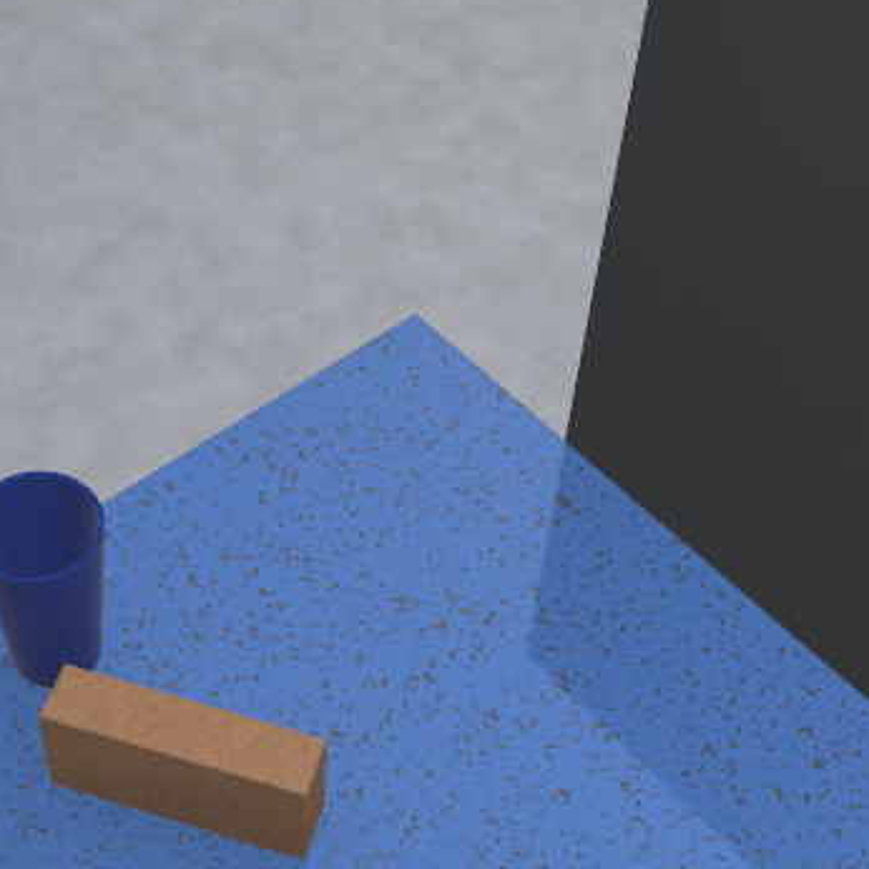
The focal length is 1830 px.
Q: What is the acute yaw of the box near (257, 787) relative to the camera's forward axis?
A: About 79 degrees.
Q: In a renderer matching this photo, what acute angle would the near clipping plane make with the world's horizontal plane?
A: About 40 degrees.
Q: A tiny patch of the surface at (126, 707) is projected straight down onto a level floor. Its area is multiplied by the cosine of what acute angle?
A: About 0 degrees.
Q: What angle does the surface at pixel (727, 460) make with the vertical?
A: About 0 degrees.
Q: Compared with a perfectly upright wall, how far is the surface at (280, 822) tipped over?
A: About 0 degrees.
